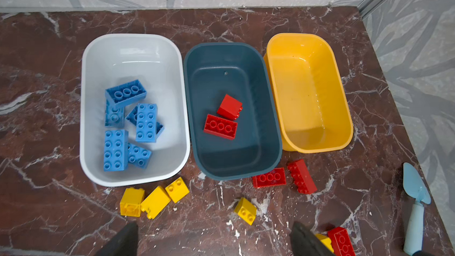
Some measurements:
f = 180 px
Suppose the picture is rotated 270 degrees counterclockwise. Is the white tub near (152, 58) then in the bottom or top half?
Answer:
Top
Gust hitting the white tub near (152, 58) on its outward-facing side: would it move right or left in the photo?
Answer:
Right
